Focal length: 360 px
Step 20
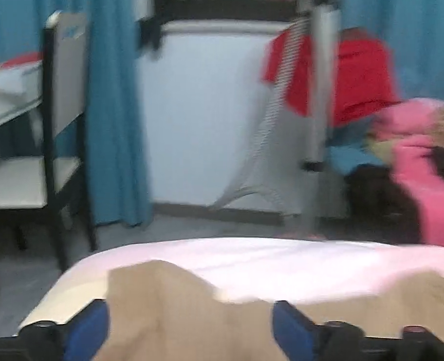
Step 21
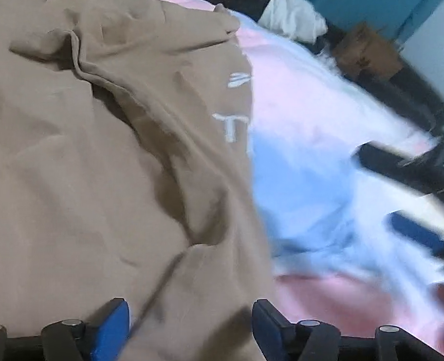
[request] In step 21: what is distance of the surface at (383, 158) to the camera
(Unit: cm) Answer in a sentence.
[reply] Measured from the camera, the surface at (383, 158) is 21.7cm away.
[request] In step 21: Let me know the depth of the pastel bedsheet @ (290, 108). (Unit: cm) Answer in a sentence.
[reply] From the look of it, the pastel bedsheet @ (290, 108) is 44.0cm from the camera.
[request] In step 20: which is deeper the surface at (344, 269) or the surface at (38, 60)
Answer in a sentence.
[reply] As for the surface at (344, 269) and the surface at (38, 60), the farther away is the surface at (38, 60).
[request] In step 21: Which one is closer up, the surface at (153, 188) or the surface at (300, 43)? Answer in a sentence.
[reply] Comparing the surface at (153, 188) and the surface at (300, 43), the smaller distance from the camera belongs to the surface at (153, 188).
